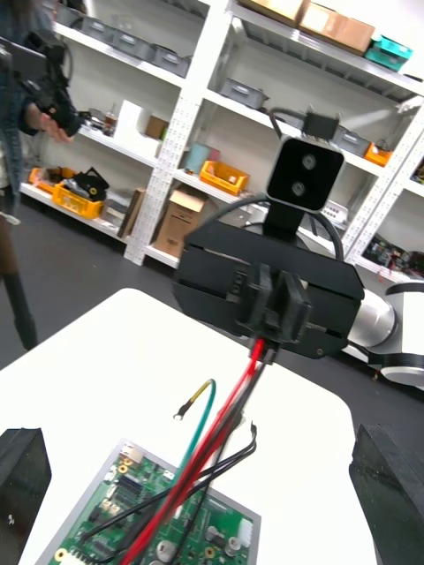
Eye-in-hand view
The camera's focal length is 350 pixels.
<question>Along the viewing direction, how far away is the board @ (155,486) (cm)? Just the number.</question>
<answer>38.9</answer>
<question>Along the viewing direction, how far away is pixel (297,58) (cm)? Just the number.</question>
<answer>248.6</answer>
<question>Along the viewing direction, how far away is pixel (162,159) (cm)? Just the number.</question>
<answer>246.9</answer>
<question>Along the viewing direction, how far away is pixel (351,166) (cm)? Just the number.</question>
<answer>252.3</answer>
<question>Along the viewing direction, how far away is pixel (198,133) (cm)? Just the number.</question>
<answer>268.8</answer>
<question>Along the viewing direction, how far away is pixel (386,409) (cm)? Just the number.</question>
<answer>225.7</answer>
